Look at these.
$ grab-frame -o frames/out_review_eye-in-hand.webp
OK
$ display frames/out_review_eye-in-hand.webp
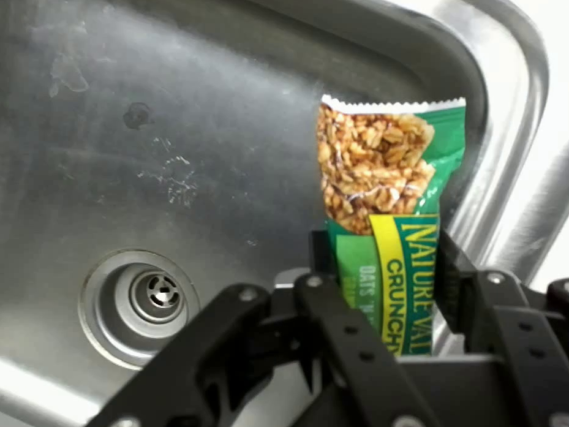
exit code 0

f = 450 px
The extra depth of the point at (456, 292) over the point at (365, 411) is 0.06 m.
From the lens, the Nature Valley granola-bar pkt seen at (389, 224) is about 0.15 m away.
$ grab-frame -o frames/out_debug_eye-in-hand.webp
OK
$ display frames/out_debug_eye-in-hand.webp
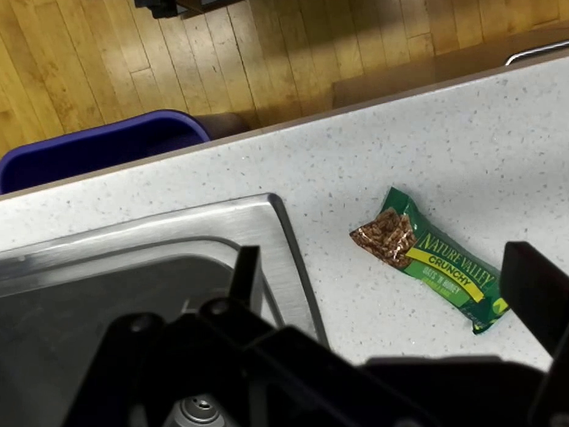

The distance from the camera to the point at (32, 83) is 1.20 m.
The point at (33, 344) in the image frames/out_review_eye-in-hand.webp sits 0.44 m from the camera.
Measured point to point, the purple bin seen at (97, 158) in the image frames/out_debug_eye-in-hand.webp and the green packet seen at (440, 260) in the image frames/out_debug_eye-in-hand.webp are 0.67 m apart.
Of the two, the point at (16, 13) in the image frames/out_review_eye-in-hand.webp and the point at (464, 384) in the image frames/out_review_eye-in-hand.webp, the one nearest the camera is the point at (464, 384) in the image frames/out_review_eye-in-hand.webp.
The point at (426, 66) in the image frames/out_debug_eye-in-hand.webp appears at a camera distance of 0.98 m.
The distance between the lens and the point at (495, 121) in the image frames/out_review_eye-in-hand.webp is 0.22 m.
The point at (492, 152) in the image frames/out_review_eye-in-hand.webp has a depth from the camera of 0.22 m.
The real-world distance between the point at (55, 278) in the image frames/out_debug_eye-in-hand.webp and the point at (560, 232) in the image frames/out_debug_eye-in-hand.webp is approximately 0.40 m.
